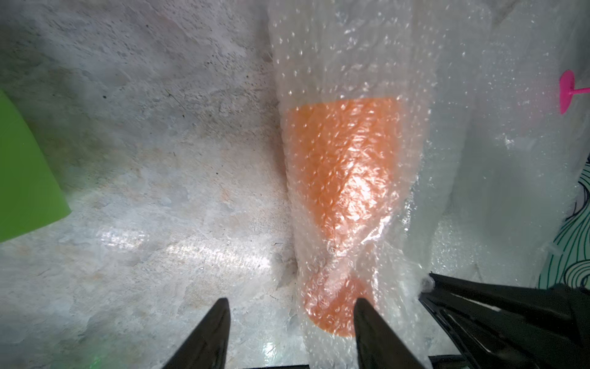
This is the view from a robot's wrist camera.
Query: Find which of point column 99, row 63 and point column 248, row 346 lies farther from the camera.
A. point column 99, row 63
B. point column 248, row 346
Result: B
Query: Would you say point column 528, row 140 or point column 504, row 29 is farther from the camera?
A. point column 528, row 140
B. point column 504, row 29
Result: A
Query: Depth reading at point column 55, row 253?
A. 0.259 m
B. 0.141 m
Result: B
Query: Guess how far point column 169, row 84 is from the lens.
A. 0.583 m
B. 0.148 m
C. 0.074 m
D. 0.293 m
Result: B
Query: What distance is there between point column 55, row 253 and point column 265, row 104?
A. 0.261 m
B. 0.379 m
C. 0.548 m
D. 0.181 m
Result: D
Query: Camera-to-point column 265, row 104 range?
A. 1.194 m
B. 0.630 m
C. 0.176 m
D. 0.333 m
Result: C
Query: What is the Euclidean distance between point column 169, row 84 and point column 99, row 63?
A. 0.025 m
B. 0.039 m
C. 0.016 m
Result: B
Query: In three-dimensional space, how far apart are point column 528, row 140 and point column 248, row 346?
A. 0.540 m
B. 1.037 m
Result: A
